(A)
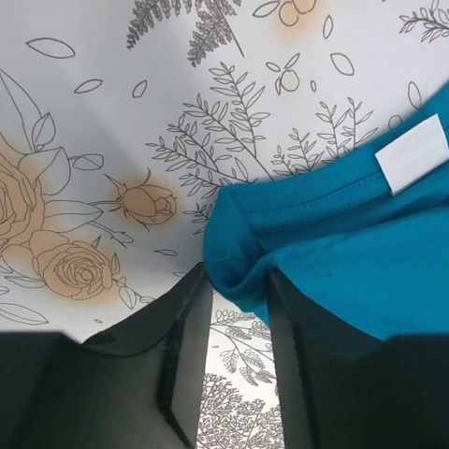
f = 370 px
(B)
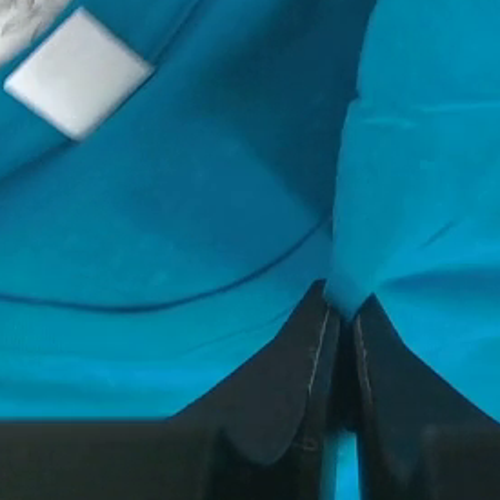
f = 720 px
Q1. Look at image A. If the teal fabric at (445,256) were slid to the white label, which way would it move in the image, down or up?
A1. up

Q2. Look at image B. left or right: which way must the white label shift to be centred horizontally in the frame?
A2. right

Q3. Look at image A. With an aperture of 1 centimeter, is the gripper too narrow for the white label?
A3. yes

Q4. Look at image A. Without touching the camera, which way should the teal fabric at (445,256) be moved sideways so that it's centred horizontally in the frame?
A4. left

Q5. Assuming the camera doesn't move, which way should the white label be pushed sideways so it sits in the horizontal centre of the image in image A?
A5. left

